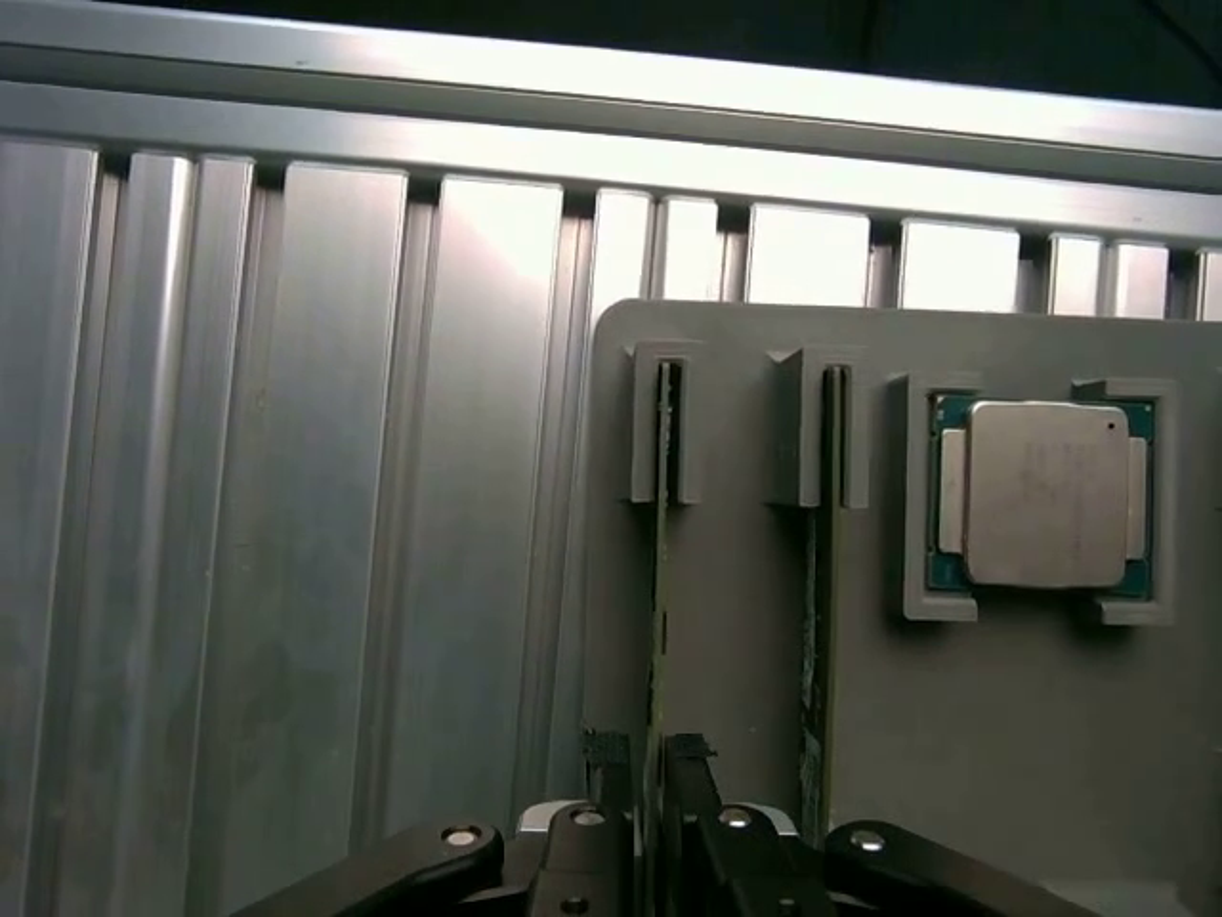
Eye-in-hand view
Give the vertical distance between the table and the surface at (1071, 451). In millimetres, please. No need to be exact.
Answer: 21 mm.
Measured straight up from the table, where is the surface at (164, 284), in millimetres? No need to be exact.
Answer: 0 mm.
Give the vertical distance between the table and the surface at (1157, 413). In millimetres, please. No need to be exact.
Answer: 18 mm.
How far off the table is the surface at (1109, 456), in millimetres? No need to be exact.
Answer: 21 mm.
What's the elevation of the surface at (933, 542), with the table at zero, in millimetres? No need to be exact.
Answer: 17 mm.
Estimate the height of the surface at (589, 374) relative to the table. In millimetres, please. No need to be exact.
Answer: 0 mm.
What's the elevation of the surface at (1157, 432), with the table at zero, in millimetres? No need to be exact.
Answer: 19 mm.
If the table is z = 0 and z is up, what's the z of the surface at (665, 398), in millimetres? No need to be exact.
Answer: 30 mm.
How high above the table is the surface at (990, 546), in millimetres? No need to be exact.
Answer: 21 mm.
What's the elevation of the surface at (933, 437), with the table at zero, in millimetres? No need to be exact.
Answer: 18 mm.
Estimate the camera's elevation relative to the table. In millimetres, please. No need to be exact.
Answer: 190 mm.
